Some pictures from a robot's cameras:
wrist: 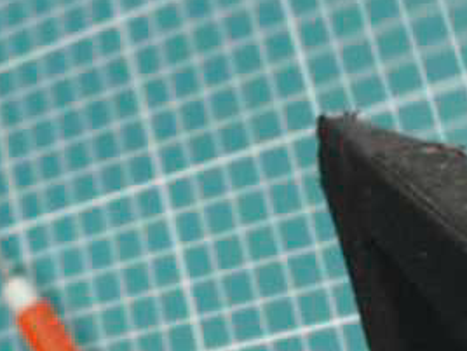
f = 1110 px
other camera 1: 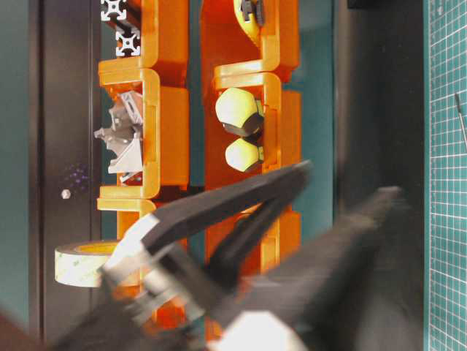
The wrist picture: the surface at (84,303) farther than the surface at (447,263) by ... 22 cm.
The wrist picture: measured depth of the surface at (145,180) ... 32 cm.
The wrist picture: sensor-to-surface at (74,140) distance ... 33 cm.
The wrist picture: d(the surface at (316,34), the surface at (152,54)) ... 5 cm.
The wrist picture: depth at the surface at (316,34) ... 30 cm.
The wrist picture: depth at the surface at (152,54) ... 32 cm.
